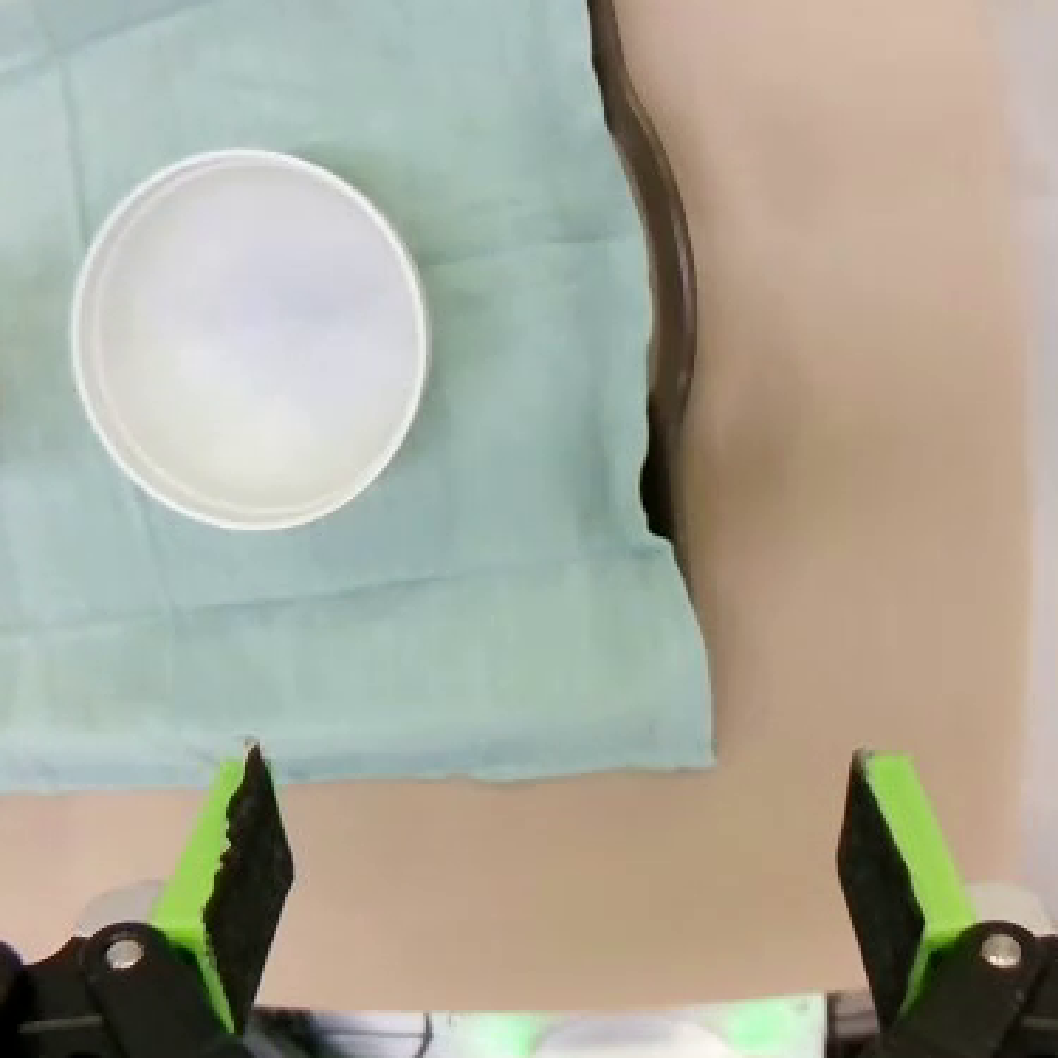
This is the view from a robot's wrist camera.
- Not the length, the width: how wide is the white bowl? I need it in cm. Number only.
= 11.4
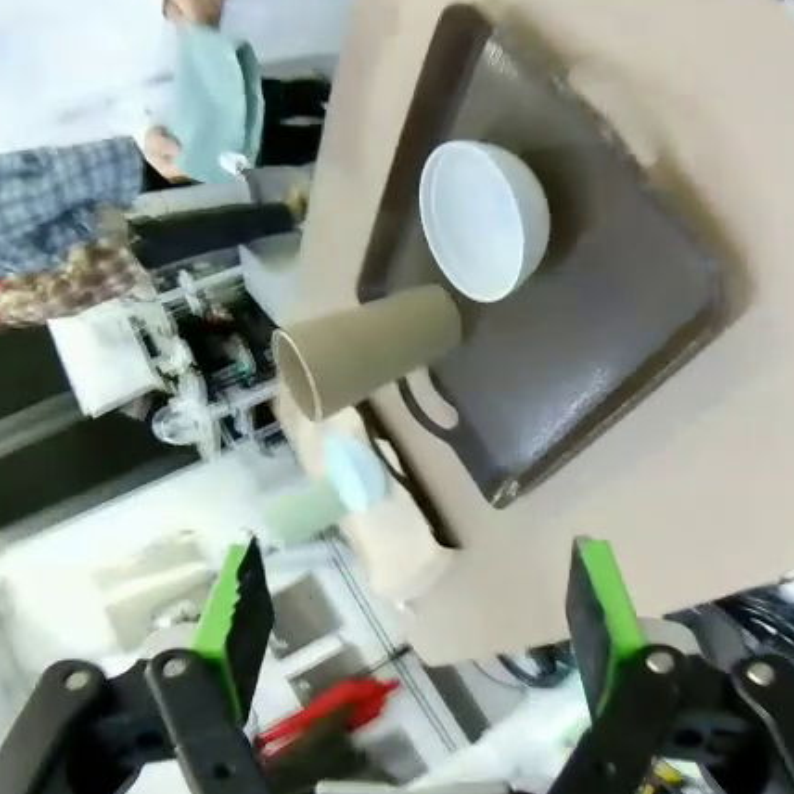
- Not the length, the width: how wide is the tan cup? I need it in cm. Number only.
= 7.2
